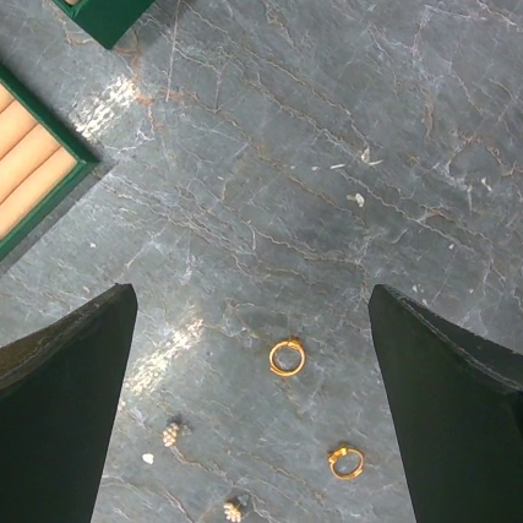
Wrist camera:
[request] how much left or right till im lined up with the green box near (83, 158)
Use a full sentence.
[reply] For the fingers to line up with the green box near (83, 158), the hand should shift 89 mm to the left.
